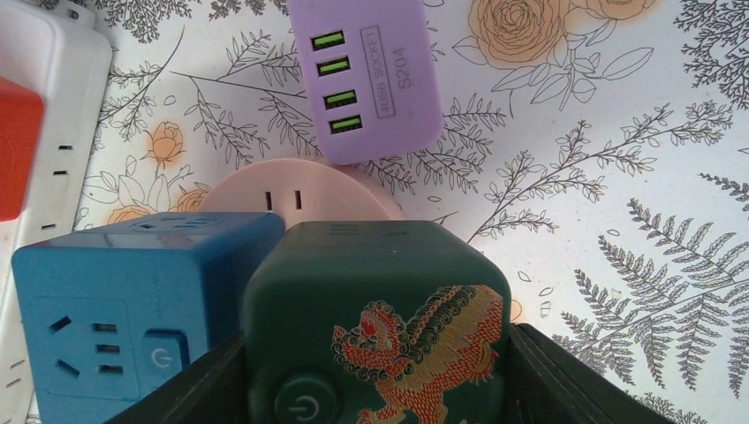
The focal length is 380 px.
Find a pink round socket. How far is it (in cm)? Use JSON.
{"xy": [310, 190], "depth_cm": 15.1}
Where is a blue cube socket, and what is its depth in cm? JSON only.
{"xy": [131, 286], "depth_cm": 10.1}
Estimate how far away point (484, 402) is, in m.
0.080
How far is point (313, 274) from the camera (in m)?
0.076
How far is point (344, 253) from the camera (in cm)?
8.2
